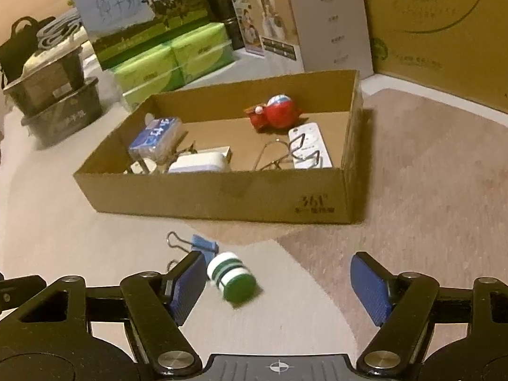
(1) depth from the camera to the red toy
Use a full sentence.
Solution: The z-distance from the camera to the red toy is 17.7 inches.
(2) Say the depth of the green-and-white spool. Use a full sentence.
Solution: The range from the camera to the green-and-white spool is 10.7 inches.
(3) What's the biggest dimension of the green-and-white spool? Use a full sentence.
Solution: The estimate for the length of the green-and-white spool is 1.8 inches.
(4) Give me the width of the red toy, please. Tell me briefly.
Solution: In reality, the red toy is 1.6 inches wide.
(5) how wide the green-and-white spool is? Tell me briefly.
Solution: The breadth of the green-and-white spool is about 1.1 inches.
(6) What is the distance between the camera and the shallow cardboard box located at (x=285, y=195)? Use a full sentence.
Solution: In this image, the depth of the shallow cardboard box located at (x=285, y=195) is roughly 12.5 inches.
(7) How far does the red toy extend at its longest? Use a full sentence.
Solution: Measured along its longest side, the red toy is about 2.6 inches.
